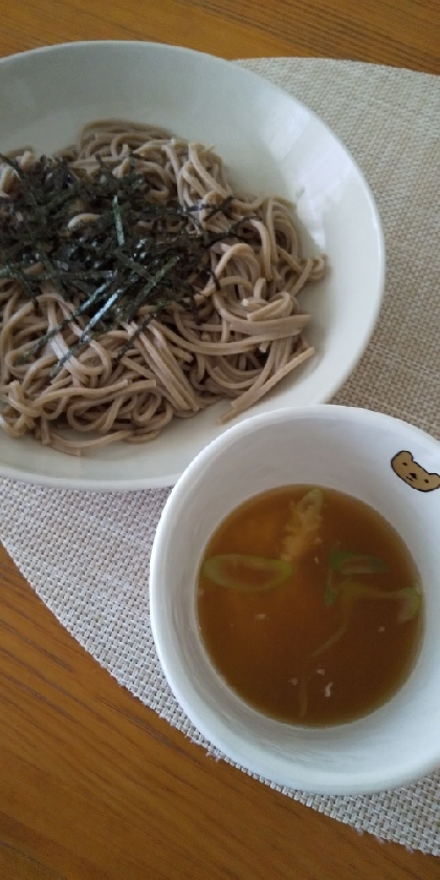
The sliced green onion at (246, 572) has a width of 0.5 in.
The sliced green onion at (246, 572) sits 12.8 in from the camera.
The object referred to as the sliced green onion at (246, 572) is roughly 1.3 in long.
